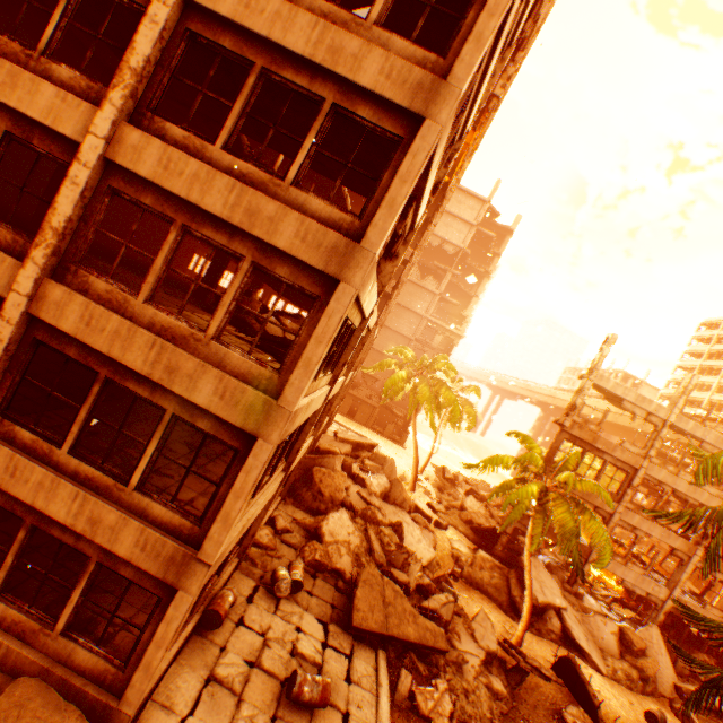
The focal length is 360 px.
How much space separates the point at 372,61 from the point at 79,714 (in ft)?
38.7

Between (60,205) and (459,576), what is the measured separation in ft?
71.8

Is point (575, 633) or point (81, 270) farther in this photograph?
point (575, 633)

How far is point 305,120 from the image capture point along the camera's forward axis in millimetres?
8492

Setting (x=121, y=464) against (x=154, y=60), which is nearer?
(x=154, y=60)

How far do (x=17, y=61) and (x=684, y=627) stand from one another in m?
35.6

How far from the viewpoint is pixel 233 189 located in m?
6.12

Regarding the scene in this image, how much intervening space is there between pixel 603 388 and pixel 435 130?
2036 cm

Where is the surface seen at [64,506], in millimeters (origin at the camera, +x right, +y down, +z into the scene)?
(-5207, 2549, 6348)

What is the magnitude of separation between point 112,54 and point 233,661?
16.4 m

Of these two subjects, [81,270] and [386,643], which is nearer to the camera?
[81,270]

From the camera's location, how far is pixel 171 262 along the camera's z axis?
6406 mm

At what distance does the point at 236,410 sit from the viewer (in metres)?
6.18

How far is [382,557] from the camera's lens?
1495 centimetres

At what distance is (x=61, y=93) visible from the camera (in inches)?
246

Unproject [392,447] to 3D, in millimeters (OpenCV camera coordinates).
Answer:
(3572, 9936, 41562)

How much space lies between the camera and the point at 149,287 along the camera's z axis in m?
6.35

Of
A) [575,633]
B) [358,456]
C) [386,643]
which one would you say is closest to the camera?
[386,643]

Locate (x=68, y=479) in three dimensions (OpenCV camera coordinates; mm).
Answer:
(-5198, 2093, 6410)

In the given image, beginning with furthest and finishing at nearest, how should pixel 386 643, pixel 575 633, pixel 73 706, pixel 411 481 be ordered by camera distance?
pixel 411 481 > pixel 575 633 > pixel 386 643 > pixel 73 706

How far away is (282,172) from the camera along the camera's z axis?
22.1 m

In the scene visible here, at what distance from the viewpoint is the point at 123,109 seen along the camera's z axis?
20.1 ft

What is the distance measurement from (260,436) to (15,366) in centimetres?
466
